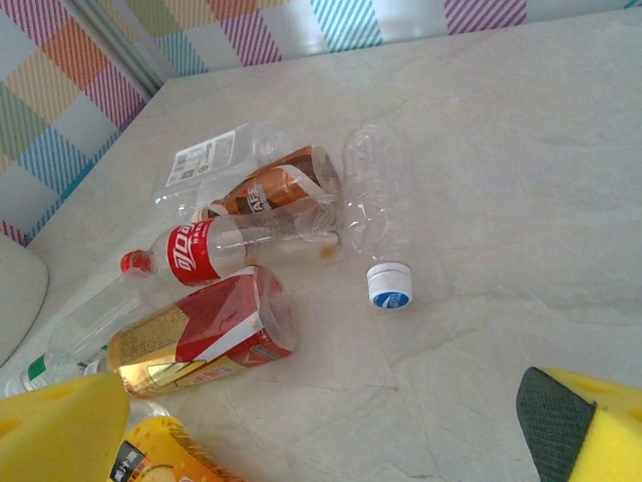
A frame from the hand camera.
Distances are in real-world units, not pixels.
The point at (459,467) and the point at (491,227) are 17 cm apart.
Of the point at (289,297) and the point at (238,282), the one farther from the camera is the point at (289,297).
Depth-wise, of the point at (589,28) and the point at (229,92), the nearer is the point at (589,28).
From the lens, the point at (459,467) is about 23 cm away.
In this image, the depth of the point at (51,93) is roughly 68 cm.
Measured from the camera, the point at (491,227) is 31 cm away.
The distance of the point at (289,297) from the point at (238,282) is about 7 cm.
